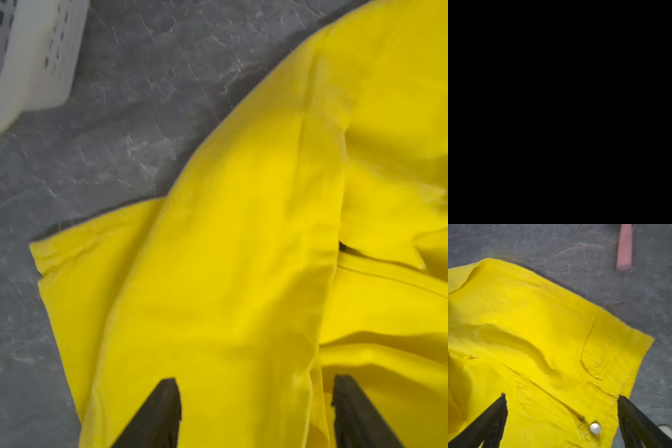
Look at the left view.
Query: depth from camera for the trousers located at (424, 141)
Result: 25.4 cm
Query: Would you say the trousers located at (424, 141) is left or right of the gripper?
Result: right
Query: Up or down in my own frame, to aim at the trousers located at (424, 141)?
Result: up
